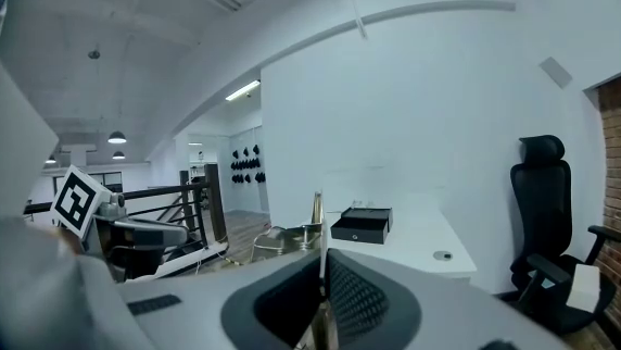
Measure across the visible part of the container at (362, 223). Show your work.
True size ≈ 26.4 cm
Opposite edges: (333, 224), (390, 226)
Size in the image = √((390 - 333)² + (226 - 224)²) = 57 px
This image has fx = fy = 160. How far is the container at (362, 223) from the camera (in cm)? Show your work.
Depth = focal length × true size / size in the image = 160 × 26.4 / 57 = 74.1 cm
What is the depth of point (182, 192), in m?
2.602
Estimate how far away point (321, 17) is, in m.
1.113
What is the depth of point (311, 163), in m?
1.273
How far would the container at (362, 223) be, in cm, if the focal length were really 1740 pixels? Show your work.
Depth = focal length × true size / size in the image = 1740 × 26.4 / 57 = 805.9 cm
